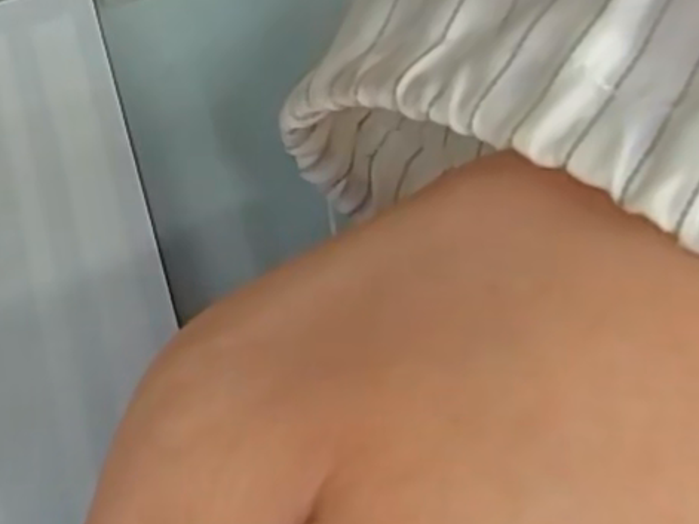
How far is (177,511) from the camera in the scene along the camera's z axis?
66mm

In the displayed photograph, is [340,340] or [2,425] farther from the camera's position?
[2,425]

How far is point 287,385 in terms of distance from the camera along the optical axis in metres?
0.066

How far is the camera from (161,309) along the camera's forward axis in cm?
12.3

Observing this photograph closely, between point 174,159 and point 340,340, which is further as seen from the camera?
point 174,159

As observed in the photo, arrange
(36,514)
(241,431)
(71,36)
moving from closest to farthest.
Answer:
(241,431) < (36,514) < (71,36)

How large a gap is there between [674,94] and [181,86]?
9.3cm

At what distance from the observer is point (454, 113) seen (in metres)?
0.082

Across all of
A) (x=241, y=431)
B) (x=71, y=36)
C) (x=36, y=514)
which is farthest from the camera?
(x=71, y=36)

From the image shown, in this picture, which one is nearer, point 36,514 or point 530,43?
point 530,43

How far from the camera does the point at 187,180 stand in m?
0.142

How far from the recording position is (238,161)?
0.470 feet

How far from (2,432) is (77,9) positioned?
0.070 metres

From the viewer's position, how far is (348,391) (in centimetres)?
6.4

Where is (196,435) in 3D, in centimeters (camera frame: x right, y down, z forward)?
(-1.1, 1.3, 6.6)

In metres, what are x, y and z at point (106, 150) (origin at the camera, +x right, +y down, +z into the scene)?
(-0.037, -0.017, 0.134)

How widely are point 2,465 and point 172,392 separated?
2.26 inches

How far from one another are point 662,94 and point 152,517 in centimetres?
5.2

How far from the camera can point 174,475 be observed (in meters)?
0.067

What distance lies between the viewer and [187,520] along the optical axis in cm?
6.6

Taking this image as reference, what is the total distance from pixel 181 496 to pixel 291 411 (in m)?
0.011

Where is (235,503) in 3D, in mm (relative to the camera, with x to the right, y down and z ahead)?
(-8, 17, 63)
